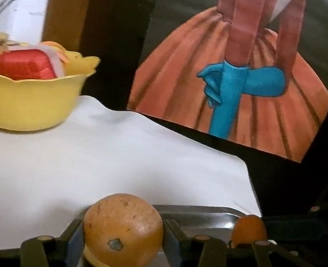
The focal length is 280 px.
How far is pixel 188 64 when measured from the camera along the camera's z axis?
71.7 centimetres

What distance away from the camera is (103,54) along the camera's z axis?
2.298 feet

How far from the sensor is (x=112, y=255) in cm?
13.5

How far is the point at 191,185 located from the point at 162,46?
0.432 meters

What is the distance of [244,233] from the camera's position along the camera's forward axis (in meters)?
0.174

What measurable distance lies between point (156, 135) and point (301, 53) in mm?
519

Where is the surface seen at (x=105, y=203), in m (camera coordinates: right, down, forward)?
(-0.033, 0.040, 0.150)

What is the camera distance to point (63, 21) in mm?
460

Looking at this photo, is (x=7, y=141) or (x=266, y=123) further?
(x=266, y=123)

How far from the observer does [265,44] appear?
0.690 metres

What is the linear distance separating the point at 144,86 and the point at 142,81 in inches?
0.62

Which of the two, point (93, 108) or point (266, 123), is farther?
point (266, 123)

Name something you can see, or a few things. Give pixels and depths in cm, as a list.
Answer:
- big orange fruit [123,232]: 13.7 cm

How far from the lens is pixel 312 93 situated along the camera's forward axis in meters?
0.747

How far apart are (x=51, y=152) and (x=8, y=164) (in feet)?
0.217

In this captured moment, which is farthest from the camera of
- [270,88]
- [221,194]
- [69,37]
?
[270,88]

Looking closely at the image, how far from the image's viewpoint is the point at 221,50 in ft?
2.294

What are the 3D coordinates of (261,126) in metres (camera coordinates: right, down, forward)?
(0.292, -0.026, 0.793)
